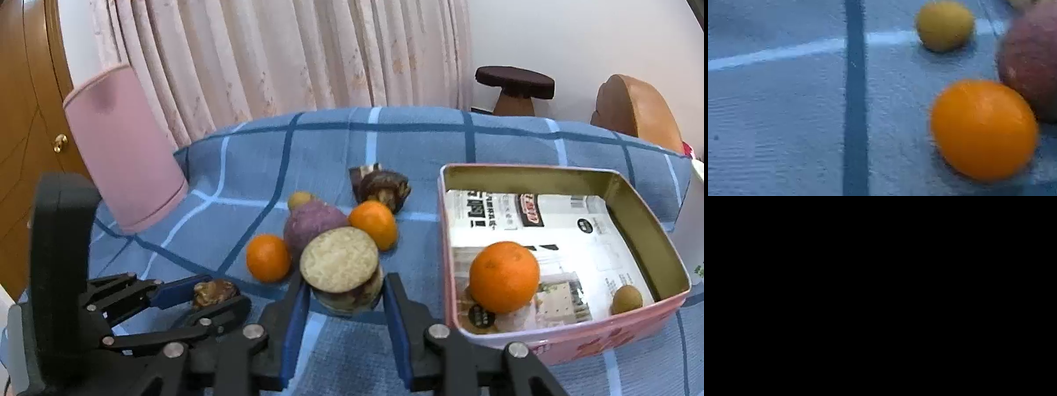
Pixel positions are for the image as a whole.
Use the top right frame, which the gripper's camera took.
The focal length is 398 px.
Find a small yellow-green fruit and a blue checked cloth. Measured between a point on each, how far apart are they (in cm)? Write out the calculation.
Small yellow-green fruit: at (944, 25), depth ≈ 18.7 cm
Blue checked cloth: at (750, 130), depth ≈ 16.8 cm
Offset in the image plane ≈ 10.2 cm
Depth offset = 18.7 - 16.8 = 1.9 cm
Straight-line distance = sqrt(offset in the image plane^2 + depth offset^2) = sqrt(10.2^2 + 1.9^2) = 10.4 cm
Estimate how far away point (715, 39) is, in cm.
21.6
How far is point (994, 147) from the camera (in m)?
0.13
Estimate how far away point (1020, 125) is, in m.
0.14
